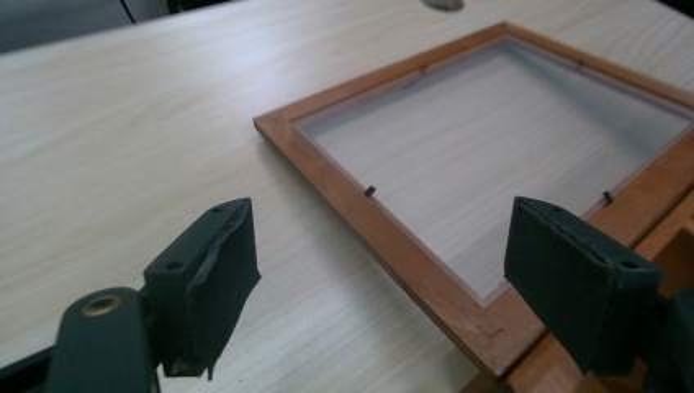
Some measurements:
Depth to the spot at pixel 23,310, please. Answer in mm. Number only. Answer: 172
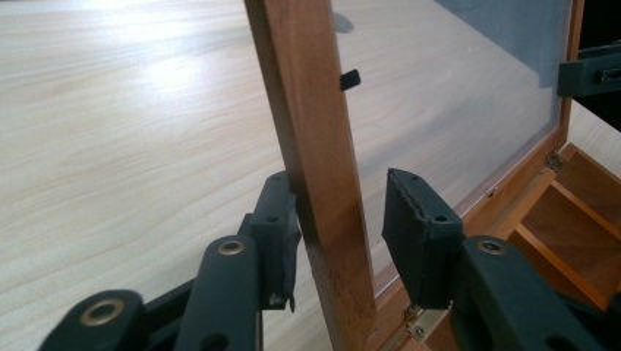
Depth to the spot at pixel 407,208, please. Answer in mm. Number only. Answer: 82
